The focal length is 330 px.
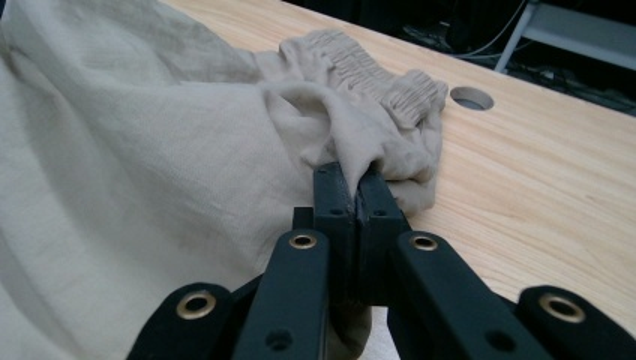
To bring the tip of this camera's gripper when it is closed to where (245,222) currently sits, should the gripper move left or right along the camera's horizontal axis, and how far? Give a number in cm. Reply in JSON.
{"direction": "left", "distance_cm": 3.0}

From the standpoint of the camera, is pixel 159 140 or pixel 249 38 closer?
pixel 159 140

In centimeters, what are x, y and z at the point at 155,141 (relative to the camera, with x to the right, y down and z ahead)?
(-5.2, -1.2, 10.5)

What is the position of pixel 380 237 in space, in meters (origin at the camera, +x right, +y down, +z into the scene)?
(0.015, 0.014, 0.078)

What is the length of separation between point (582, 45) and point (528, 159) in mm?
1590

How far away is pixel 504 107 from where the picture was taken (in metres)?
0.37

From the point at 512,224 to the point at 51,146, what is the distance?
293 millimetres

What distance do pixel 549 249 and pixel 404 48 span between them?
324 mm

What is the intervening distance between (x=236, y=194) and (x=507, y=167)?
11.15 inches

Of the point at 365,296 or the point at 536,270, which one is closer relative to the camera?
the point at 365,296

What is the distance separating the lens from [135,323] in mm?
121

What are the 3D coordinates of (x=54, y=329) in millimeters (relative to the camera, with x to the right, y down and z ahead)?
(-95, 54, 117)

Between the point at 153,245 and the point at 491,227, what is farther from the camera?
the point at 491,227

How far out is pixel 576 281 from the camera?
0.22m

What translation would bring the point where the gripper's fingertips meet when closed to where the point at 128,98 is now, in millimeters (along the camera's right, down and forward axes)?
(-75, -35, 2)

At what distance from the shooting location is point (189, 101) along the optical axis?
4.26 inches

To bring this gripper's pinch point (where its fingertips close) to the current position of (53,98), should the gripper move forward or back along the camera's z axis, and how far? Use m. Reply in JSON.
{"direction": "forward", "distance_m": 0.025}

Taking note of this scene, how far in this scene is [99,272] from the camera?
12.9 centimetres

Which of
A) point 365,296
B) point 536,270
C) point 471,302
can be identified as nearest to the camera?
point 471,302

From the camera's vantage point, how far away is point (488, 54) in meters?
1.80

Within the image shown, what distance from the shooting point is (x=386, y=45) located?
458 mm

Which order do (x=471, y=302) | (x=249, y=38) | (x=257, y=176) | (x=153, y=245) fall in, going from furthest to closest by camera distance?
(x=249, y=38)
(x=153, y=245)
(x=257, y=176)
(x=471, y=302)

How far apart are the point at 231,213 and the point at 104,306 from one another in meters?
0.07

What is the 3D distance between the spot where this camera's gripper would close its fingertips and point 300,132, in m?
0.03

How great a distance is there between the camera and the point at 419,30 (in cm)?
200.8

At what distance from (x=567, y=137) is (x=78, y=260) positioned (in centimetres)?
41.8

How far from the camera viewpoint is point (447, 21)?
6.629 feet
